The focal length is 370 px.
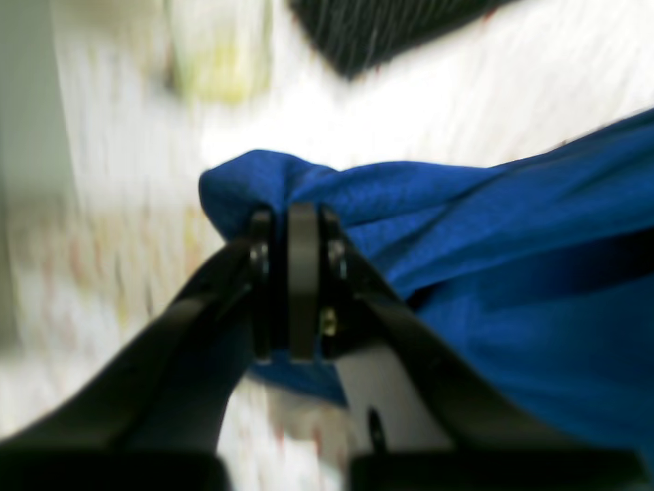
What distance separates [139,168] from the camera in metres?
0.343

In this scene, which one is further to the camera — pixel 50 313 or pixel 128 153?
pixel 128 153

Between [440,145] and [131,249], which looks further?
[440,145]

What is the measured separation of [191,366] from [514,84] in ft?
1.442

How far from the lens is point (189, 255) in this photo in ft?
1.008

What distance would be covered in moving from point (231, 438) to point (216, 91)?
0.329m

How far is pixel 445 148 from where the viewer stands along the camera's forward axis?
0.364 m

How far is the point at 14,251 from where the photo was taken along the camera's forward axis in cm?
30.2

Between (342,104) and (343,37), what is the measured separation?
0.319ft

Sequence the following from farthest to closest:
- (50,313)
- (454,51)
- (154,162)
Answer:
(454,51), (154,162), (50,313)

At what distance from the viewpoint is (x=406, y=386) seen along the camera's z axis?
61mm

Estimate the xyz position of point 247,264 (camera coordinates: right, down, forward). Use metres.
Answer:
(-0.020, 0.005, 0.092)

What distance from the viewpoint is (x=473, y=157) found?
360 mm

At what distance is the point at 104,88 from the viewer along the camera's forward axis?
15.03 inches

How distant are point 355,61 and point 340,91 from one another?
4.4 cm

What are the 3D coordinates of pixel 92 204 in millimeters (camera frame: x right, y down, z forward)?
(-219, -38, 324)

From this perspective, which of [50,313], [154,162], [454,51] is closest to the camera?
[50,313]

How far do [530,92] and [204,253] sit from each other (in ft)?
1.182

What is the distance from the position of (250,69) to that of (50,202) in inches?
9.59

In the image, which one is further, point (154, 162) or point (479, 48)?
point (479, 48)

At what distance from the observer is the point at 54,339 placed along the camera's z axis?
10.70 inches

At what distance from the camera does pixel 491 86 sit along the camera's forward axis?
398mm

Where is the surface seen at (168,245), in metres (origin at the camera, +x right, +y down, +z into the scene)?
(-0.139, 0.000, 0.310)
